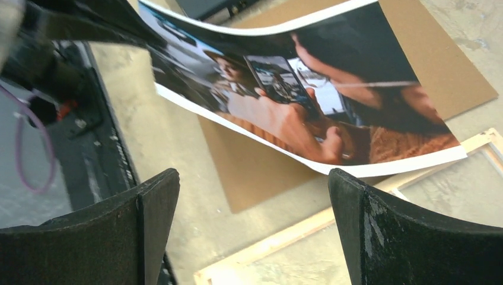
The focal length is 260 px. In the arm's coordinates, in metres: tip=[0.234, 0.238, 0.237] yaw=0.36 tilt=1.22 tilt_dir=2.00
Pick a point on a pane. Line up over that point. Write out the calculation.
Pane: at (459, 192)
Going straight down, the gripper lands at: (282, 207)
Gap right in the picture ≈ 0.230 m
Gap up in the picture ≈ 0.015 m
Picture right, in the arm's axes = (cos(yaw), sin(yaw)) = (cos(0.36), sin(0.36)) = (0.936, 0.352)
Picture up, in the arm's axes = (-sin(yaw), cos(yaw)) = (-0.352, 0.936)
Move = gap right × picture right + gap up × picture up = 0.230 × (0.936, 0.352) + 0.015 × (-0.352, 0.936) = (0.210, 0.095) m
New position = tip + move = (0.234, 0.238) + (0.210, 0.095) = (0.444, 0.333) m
Length of the move = √(0.210² + 0.095²) = 0.230 m
Lined up before the move (within 0.02 m)? 0.230 ≥ 0.02, so no
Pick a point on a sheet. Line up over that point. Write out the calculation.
Sheet: at (306, 82)
Going straight down, the gripper lands at: (282, 207)
Gap right in the picture ≈ 0.043 m
Gap up in the picture ≈ 0.189 m
Picture right, in the arm's axes = (cos(yaw), sin(yaw)) = (cos(0.36), sin(0.36)) = (0.936, 0.352)
Picture up, in the arm's axes = (-sin(yaw), cos(yaw)) = (-0.352, 0.936)
Move = gap right × picture right + gap up × picture up = 0.043 × (0.936, 0.352) + 0.189 × (-0.352, 0.936) = (-0.026, 0.192) m
New position = tip + move = (0.234, 0.238) + (-0.026, 0.192) = (0.208, 0.430) m
Length of the move = √((-0.026)² + 0.192²) = 0.194 m
Lined up before the move (within 0.02 m)? 0.194 ≥ 0.02, so no
